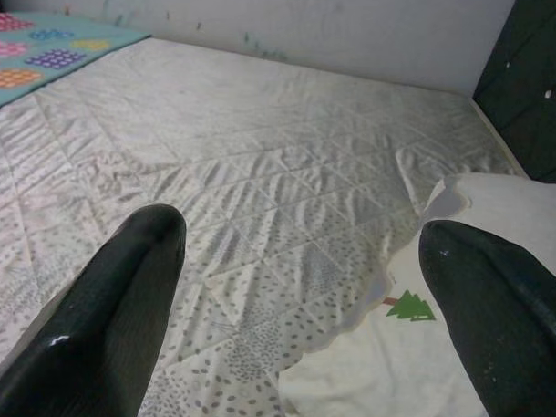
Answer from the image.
Find the distance between the point at 1,184 and the camera. In cm, please.
Roughly 65.4 centimetres
Would you say the point at 427,261 is behind the point at 429,158, depth-wise, from the camera's view? True or false?
False
Any idea how far the point at 508,352 is from the point at 540,268? In cm, please.
Roughly 1.7 centimetres
Who's farther from the camera here, the point at 519,121 or the point at 259,383?
The point at 519,121
Please tell me the depth of the point at 508,352 as seen from the camera. In cm, please.
Roughly 6.7 centimetres
Depth of the point at 540,268 from the viewer? In cm, please.
Roughly 7.1 centimetres
Distance from the point at 519,121 to the point at 1,184? In cm, please.
Roughly 120.3 centimetres
